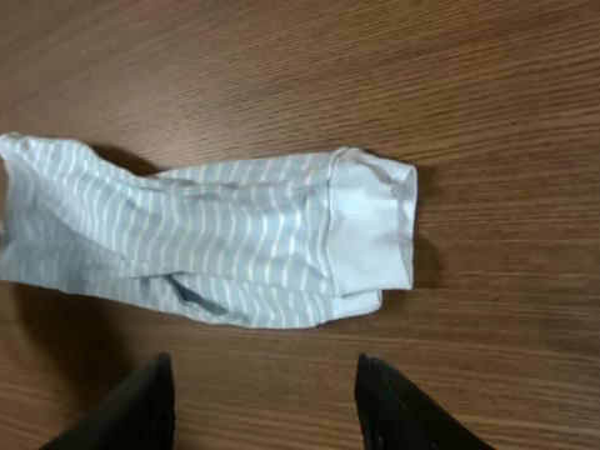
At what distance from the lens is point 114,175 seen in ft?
0.863

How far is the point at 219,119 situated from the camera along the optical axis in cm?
24.2

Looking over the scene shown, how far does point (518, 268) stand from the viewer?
0.181 meters

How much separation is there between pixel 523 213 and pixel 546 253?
0.75 inches

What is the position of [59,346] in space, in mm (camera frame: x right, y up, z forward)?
(-190, -96, 307)

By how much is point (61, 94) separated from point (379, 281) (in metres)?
0.276

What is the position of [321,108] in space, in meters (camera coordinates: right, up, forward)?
(0.011, 0.062, 0.216)

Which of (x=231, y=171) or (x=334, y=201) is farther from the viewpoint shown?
(x=231, y=171)

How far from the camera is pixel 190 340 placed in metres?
0.254

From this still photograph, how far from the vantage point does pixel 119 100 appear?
0.276m

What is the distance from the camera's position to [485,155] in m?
0.185

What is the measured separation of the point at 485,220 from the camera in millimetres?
186

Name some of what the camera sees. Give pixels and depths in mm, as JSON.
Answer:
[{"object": "white cuff", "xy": [371, 238], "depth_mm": 198}]

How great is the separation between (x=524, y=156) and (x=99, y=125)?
10.51 inches

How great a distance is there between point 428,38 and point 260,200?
11.5 centimetres

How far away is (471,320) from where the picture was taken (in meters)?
0.189

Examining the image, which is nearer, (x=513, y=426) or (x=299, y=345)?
(x=513, y=426)

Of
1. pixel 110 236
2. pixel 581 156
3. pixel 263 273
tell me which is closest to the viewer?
pixel 581 156
